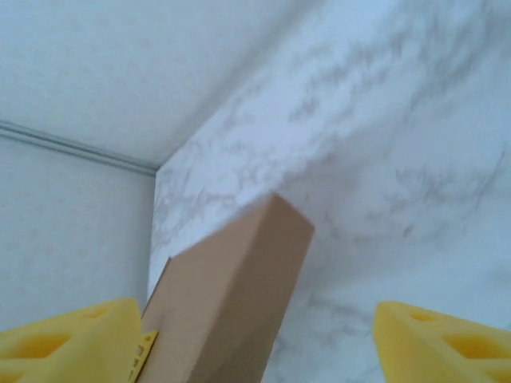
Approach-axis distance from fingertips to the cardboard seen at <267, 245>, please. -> about 5.0 in
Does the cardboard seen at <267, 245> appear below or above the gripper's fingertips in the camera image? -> above
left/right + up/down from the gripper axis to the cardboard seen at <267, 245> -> right 0.3 in; down 2.3 in
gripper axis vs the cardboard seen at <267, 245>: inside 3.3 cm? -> nope
